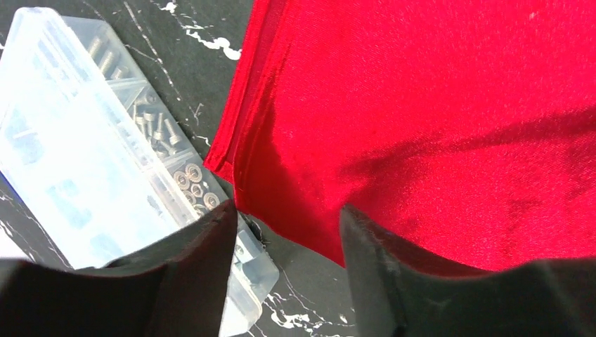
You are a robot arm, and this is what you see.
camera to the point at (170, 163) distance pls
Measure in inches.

7.2

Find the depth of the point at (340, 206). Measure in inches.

6.3

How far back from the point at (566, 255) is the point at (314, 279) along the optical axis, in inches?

2.5

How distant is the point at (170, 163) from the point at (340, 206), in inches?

4.1

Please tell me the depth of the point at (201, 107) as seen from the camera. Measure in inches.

6.9

